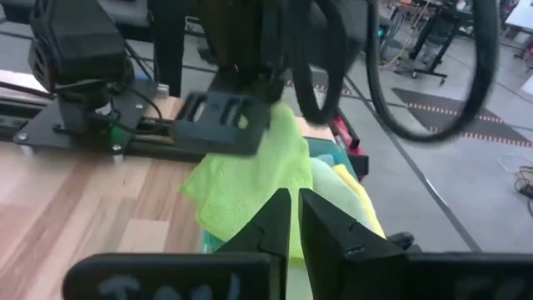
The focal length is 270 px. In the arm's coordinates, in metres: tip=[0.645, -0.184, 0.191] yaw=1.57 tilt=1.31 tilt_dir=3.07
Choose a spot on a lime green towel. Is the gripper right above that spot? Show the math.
Lime green towel: at (249, 180)
Spot straight below the gripper: below the image
Offset right in the image ~ 0.001 m
Offset up in the image ~ 0.132 m
Image right, in the arm's axes = (cos(yaw), sin(yaw)) = (cos(1.57), sin(1.57)) = (0.001, 1.000)
Image up, in the arm's axes = (-sin(yaw), cos(yaw)) = (-1.000, 0.001)
Move = offset right * image right + offset up * image up = 0.001 * (0.001, 1.000) + 0.132 * (-1.000, 0.001) = (-0.132, 0.001) m
New position = tip + move = (0.645, -0.184) + (-0.132, 0.001) = (0.513, -0.183) m
Length of the move = sqrt((-0.132)**2 + 0.001**2) = 0.132 m
Lined up (within 0.02 m)? 0.132 >= 0.02, so no
